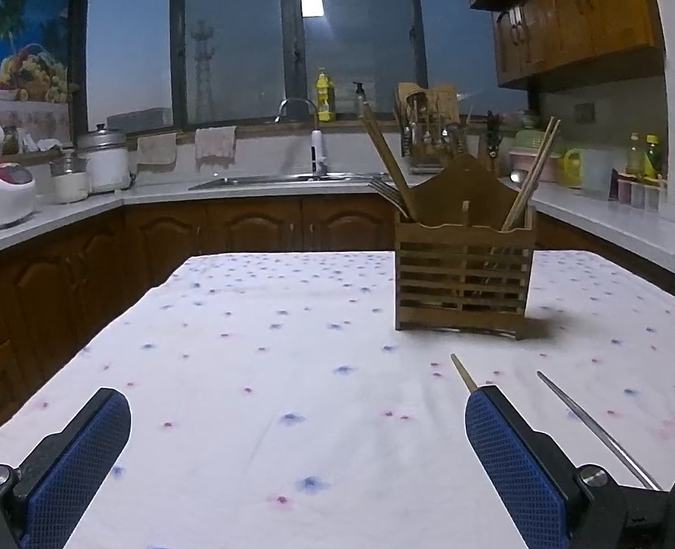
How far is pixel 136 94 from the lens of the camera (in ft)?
6.411

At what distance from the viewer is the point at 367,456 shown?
0.818 feet

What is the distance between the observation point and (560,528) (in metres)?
0.059

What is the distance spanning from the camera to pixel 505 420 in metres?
0.091

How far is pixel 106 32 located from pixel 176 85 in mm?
635

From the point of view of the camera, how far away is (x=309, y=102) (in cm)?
189.8

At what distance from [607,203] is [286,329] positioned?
1.098 m

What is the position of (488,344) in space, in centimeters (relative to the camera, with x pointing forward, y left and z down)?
(39.3, -15.5, 7.0)

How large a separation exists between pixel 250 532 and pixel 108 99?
97.05 inches

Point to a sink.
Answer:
(275, 180)

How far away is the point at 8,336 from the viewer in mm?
801

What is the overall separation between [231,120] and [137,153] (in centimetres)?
52.8

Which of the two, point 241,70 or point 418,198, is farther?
point 241,70

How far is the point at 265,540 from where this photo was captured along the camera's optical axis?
18.2cm

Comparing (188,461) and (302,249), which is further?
(302,249)

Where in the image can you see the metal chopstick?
(623, 455)

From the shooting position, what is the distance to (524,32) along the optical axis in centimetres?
141.4

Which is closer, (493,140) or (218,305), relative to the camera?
(218,305)

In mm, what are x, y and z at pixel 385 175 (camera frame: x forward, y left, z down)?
(1831, -223, -451)
